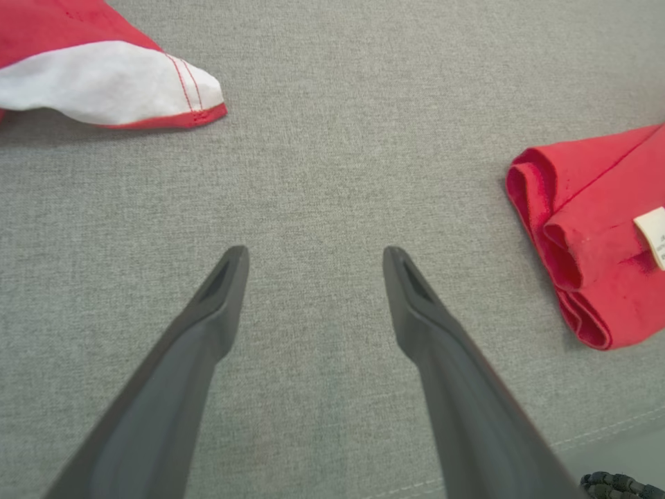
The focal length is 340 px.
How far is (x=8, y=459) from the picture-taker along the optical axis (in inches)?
4.69

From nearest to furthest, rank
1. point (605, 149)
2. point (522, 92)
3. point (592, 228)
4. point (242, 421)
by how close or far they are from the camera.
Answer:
1. point (242, 421)
2. point (592, 228)
3. point (605, 149)
4. point (522, 92)

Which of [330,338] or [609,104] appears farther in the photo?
[609,104]

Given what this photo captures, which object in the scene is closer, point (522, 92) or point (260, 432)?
point (260, 432)

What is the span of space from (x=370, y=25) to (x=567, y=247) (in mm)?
183

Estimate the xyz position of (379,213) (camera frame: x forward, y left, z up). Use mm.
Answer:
(181, -25, 19)

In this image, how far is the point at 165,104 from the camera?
0.154 metres

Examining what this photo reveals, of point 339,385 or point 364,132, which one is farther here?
point 364,132

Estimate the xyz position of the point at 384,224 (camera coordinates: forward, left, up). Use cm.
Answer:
(18.0, -2.7, 1.3)

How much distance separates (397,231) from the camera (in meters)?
0.181

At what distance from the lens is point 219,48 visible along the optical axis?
19.0cm

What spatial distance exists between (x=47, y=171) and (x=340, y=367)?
0.552 feet

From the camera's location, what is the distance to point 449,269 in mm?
183

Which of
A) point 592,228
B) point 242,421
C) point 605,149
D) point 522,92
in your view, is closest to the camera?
point 242,421

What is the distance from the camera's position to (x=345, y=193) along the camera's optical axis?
0.179 m

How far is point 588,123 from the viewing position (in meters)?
0.239

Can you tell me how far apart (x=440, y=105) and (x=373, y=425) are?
186 millimetres

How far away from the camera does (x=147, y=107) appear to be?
0.493 feet

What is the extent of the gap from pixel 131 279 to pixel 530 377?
205mm

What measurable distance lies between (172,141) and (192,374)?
137mm

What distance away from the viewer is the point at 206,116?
167 mm

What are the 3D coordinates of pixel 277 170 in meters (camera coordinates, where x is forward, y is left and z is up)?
(0.174, 0.029, 0.041)

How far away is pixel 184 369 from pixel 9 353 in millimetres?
120
